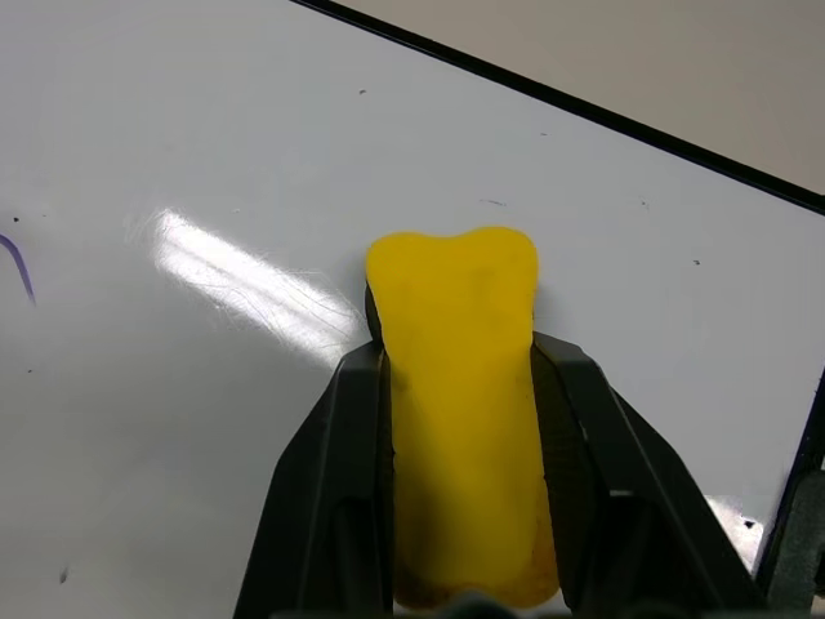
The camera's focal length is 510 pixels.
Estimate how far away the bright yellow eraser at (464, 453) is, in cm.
9.2
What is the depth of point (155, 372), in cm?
11.3
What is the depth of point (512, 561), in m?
0.08
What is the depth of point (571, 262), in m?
0.12
